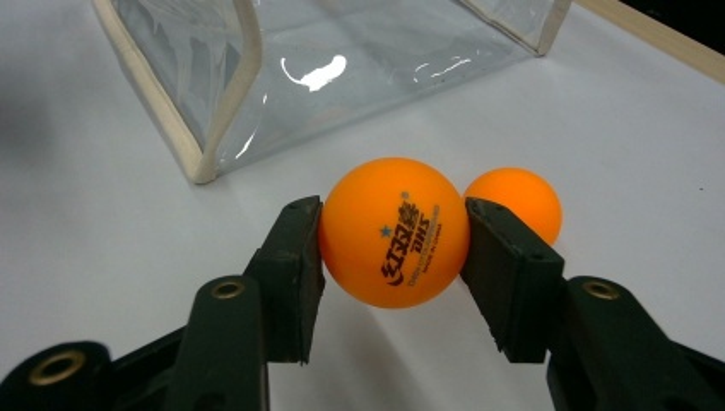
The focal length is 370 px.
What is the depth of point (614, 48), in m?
0.27
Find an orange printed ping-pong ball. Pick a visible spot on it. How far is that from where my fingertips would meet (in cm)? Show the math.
Where the fingertips would meet: at (391, 226), depth ≈ 11.2 cm
Orange printed ping-pong ball: at (394, 220), depth ≈ 6.6 cm
Forward = object depth - fingertip depth = 6.6 - 11.2 = -4.6 cm
Right of the fingertips ≈ -0.3 cm
Down from the fingertips ≈ -0.4 cm
Total distance = sqrt(forward^2 + right^2 + down^2) = sqrt((-4.6)^2 + (-0.3)^2 + (-0.4)^2) = 4.6 cm
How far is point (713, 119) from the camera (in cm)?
23.2
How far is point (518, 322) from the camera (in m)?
0.07
